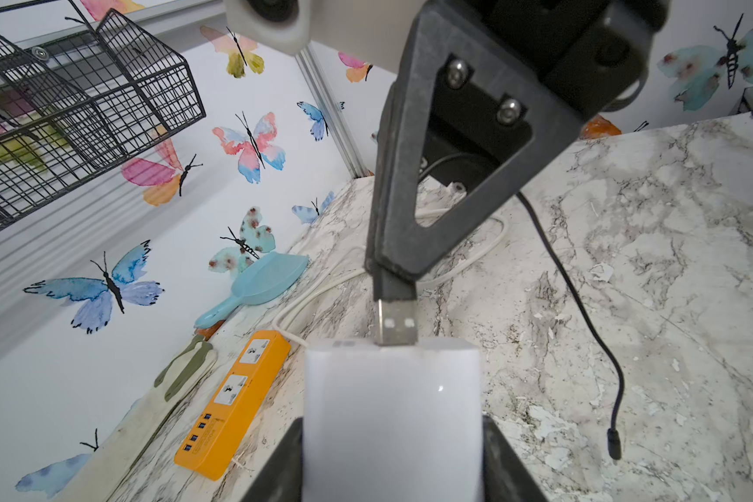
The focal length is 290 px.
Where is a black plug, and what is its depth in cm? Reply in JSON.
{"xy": [614, 446], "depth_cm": 21.0}
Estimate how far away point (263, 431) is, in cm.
32.9
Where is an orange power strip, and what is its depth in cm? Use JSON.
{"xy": [208, 449], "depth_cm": 30.2}
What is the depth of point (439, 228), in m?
0.082
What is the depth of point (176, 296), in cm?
50.3
